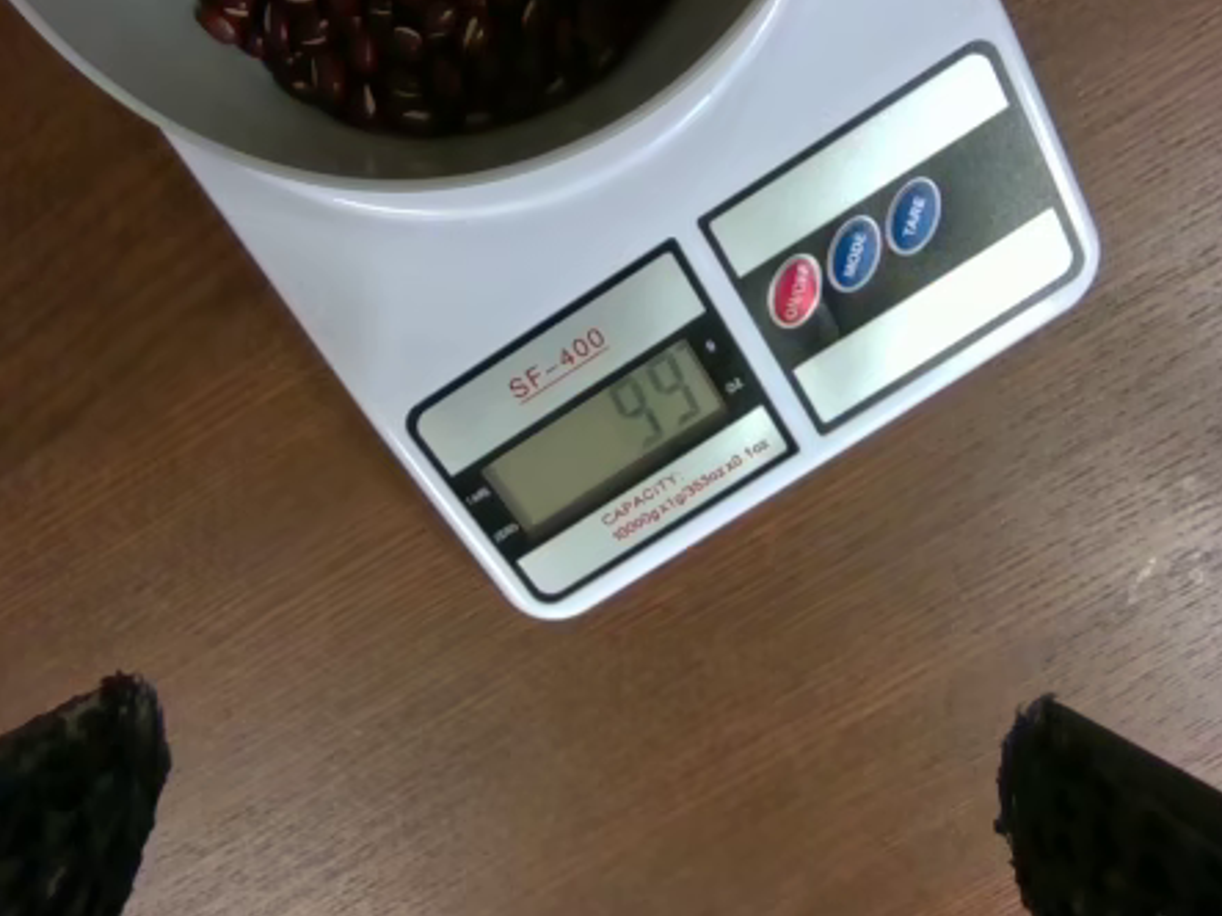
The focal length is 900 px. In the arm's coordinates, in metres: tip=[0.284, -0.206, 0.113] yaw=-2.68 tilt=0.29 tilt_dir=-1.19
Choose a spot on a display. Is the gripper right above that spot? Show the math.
Display: at (633, 420)
Spot straight below the gripper: (586, 500)
Gap right in the image ≈ 0.010 m
Gap up in the image ≈ 0.018 m
Image right, in the arm's axes = (cos(yaw), sin(yaw)) = (cos(-2.68), sin(-2.68)) = (-0.895, -0.445)
Image up, in the arm's axes = (-sin(yaw), cos(yaw)) = (0.445, -0.895)
Move = gap right × image right + gap up × image up = 0.010 × (-0.895, -0.445) + 0.018 × (0.445, -0.895) = (-0.001, -0.021) m
Target = tip + move = (0.284, -0.206) + (-0.001, -0.021) = (0.283, -0.227) m
Distance to move = √((-0.001)² + (-0.021)²) = 0.021 m
Lined up (within 0.02 m)? 0.021 ≥ 0.02, so no
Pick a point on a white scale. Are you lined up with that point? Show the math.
White scale: at (627, 318)
Spot straight below the gripper: (586, 500)
Gap right in the image ≈ 0.008 m
Gap up in the image ≈ 0.041 m
Image right, in the arm's axes = (cos(yaw), sin(yaw)) = (cos(-2.68), sin(-2.68)) = (-0.895, -0.445)
Image up, in the arm's axes = (-sin(yaw), cos(yaw)) = (0.445, -0.895)
Move = gap right × image right + gap up × image up = 0.008 × (-0.895, -0.445) + 0.041 × (0.445, -0.895) = (0.011, -0.040) m
Target = tip + move = (0.284, -0.206) + (0.011, -0.040) = (0.295, -0.246) m
Distance to move = √(0.011² + (-0.040)²) = 0.041 m
Lined up (within 0.02 m)? 0.041 ≥ 0.02, so no
